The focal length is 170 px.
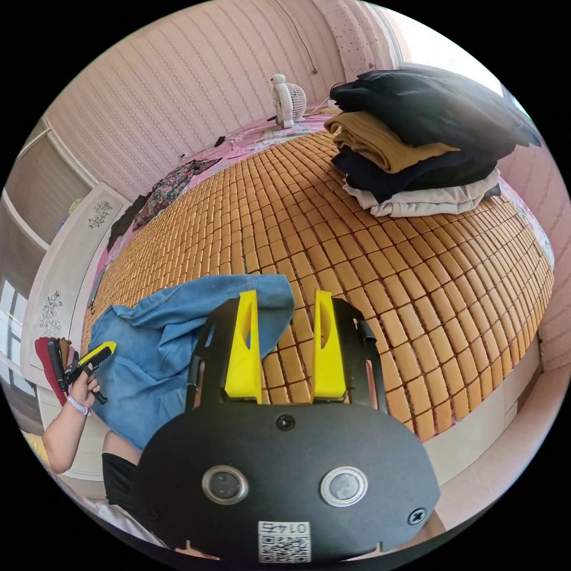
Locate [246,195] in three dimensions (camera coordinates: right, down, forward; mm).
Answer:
(-96, -235, 371)

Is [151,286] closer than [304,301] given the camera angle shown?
No

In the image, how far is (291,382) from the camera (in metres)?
0.170

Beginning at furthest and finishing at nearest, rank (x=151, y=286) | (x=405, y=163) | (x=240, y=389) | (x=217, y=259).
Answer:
(x=151, y=286) → (x=217, y=259) → (x=405, y=163) → (x=240, y=389)

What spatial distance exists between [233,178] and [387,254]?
19.67 inches

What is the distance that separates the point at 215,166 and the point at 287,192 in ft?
1.863

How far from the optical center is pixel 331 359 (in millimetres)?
69

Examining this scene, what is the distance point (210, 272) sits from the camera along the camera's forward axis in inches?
11.08

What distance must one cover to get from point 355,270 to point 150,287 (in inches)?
18.78

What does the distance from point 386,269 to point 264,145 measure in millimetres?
729

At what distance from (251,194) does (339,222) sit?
0.798ft

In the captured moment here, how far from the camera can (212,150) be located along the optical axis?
866mm

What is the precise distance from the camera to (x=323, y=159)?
0.342 metres

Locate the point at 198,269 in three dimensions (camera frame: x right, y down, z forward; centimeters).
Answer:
(-17.2, -4.3, 30.4)

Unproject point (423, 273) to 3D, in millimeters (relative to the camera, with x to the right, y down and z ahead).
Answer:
(175, -21, 168)

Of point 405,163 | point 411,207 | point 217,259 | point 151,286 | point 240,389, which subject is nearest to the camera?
point 240,389

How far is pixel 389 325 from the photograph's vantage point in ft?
0.528

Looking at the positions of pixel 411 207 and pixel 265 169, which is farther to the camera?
pixel 265 169

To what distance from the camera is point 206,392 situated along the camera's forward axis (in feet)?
0.184

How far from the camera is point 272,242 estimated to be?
0.855 feet

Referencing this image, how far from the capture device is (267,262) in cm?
24.7

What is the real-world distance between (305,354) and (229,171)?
64.1 cm

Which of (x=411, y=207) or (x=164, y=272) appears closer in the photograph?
(x=411, y=207)
